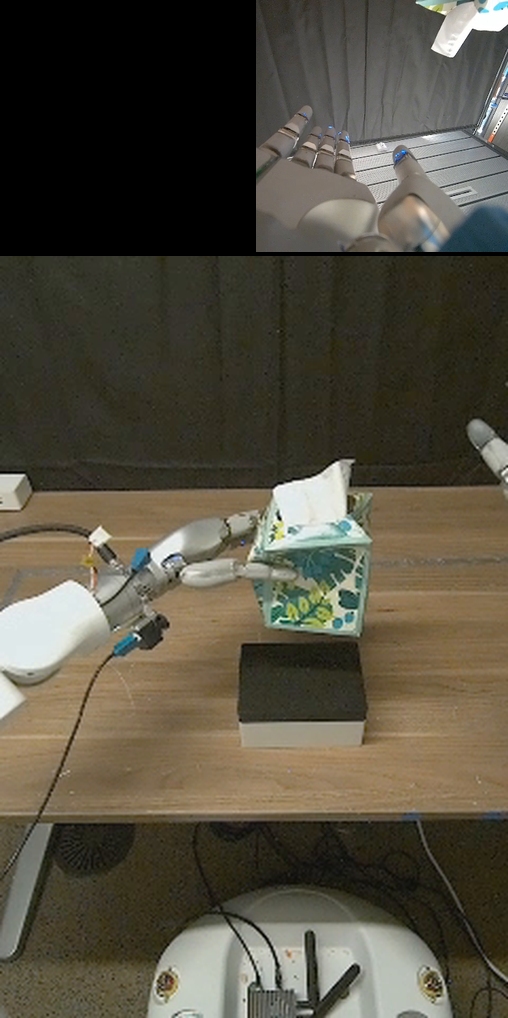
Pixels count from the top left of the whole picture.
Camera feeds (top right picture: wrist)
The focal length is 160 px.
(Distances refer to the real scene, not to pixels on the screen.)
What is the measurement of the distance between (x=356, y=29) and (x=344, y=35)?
0.055 m

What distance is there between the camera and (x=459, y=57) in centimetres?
89.6

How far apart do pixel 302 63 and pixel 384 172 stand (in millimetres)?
1414

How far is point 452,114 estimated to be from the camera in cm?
106.0

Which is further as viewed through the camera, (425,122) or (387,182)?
(387,182)

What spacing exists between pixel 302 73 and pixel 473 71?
887mm

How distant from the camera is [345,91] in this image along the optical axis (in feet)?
2.353

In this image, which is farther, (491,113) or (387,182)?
(491,113)

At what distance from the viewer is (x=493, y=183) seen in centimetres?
186.3

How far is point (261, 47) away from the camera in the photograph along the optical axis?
0.510 m

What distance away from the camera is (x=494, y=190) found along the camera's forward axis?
5.847ft

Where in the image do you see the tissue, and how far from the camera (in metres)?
(458, 29), 0.201 metres

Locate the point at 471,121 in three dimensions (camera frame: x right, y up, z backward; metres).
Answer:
(0.549, 0.024, -1.149)

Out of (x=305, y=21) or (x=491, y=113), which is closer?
(x=305, y=21)

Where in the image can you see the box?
[472,6]

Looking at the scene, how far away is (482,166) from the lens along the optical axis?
2050 mm

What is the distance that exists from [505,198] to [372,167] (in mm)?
1236

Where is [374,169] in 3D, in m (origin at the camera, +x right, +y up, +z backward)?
(-0.095, -0.453, -1.785)

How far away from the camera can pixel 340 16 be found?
1.927ft
